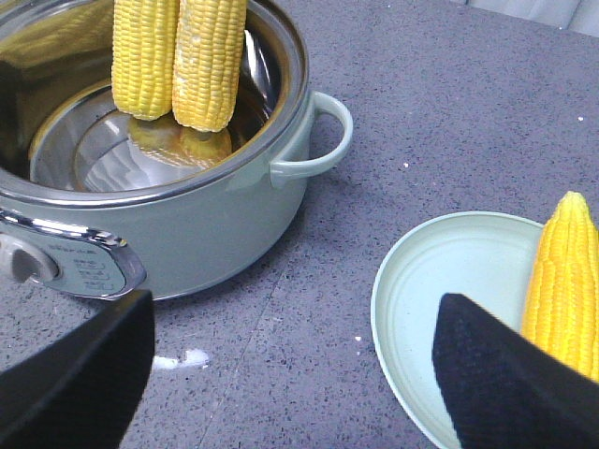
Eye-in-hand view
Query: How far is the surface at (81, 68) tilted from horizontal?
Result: Roughly 80°.
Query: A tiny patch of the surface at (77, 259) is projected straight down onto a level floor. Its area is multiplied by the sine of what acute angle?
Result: Roughly 7°.
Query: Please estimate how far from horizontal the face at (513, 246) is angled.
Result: Roughly 25°.
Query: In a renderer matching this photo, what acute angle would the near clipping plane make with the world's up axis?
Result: Roughly 56°.
